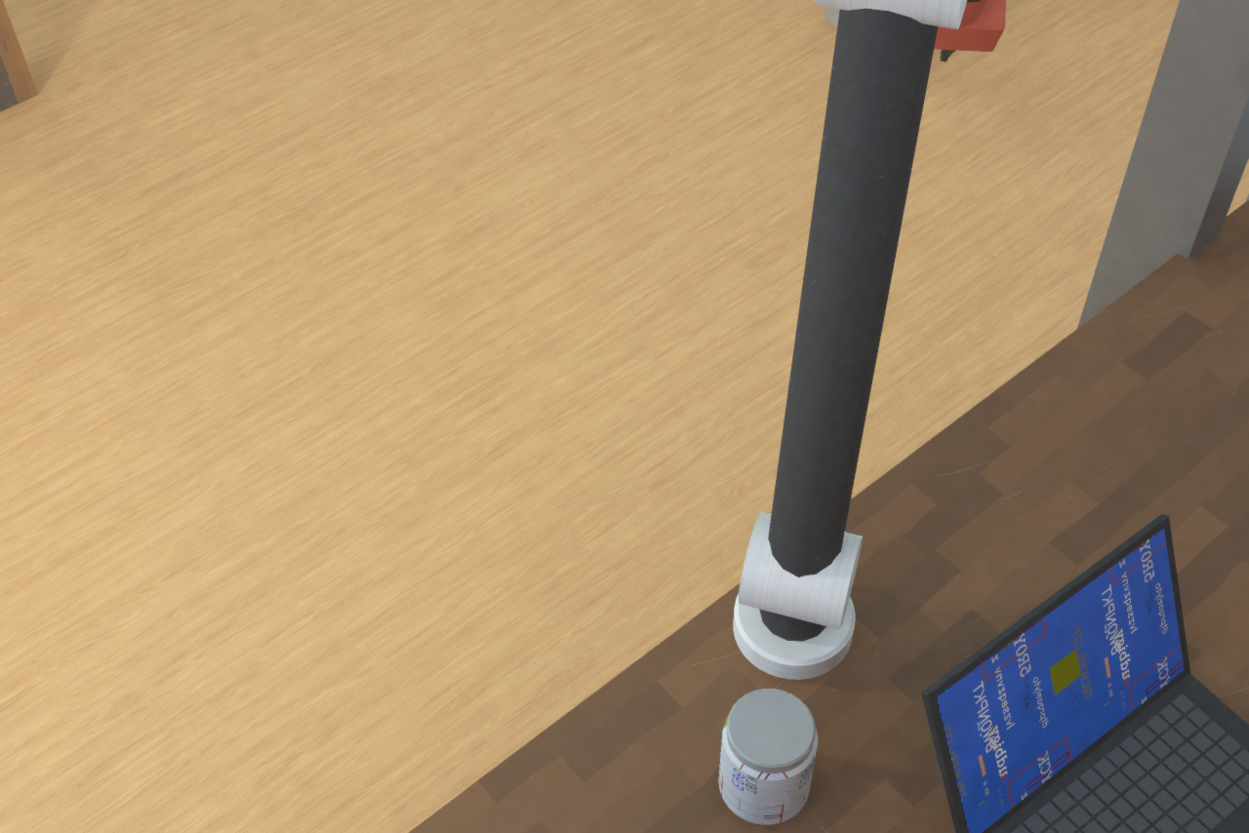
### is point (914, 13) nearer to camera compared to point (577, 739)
yes

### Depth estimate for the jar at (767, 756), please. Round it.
5 ft

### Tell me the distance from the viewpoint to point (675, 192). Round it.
10 ft

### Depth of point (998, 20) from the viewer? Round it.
5 ft

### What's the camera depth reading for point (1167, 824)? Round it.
5 ft

